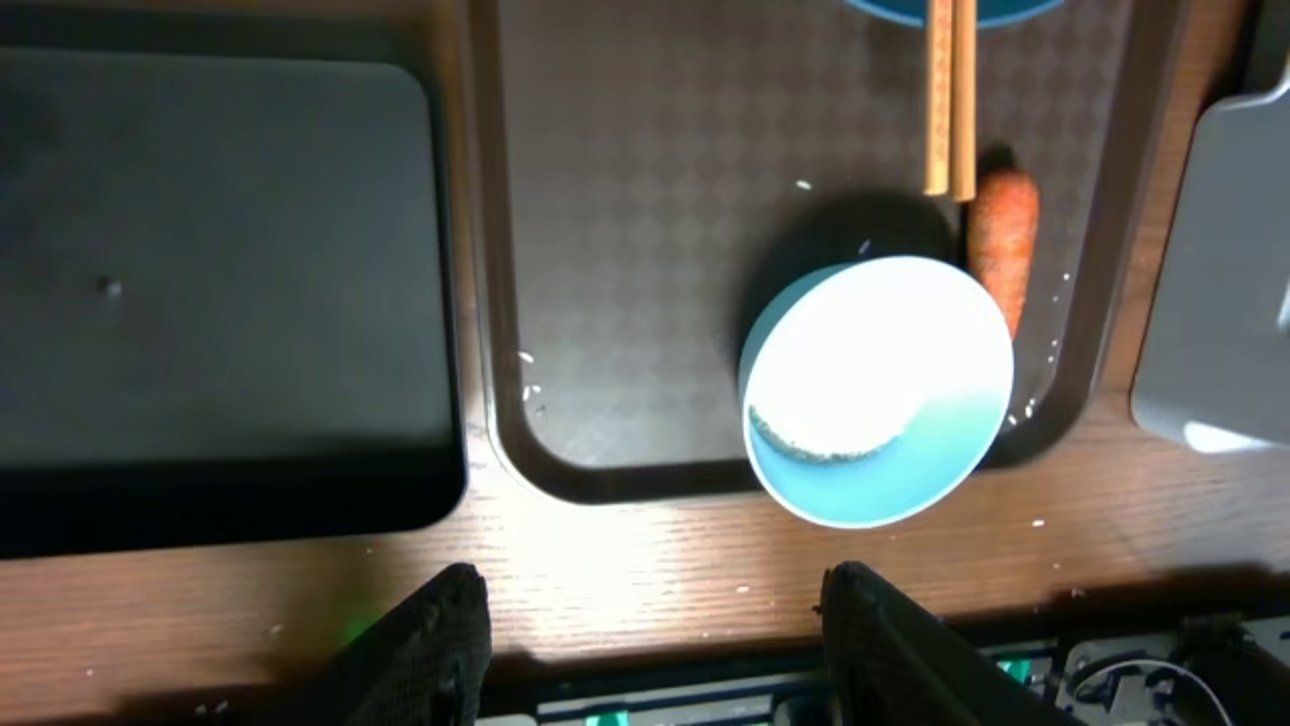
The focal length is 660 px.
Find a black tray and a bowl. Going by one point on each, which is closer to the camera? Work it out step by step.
Black tray: at (230, 412), depth ≈ 27.2 cm
Bowl: at (893, 313), depth ≈ 30.0 cm
Compare the depths: 27.2 < 30.0
Answer: black tray
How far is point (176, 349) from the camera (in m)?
0.260
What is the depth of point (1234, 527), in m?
0.401
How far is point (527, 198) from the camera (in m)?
0.265
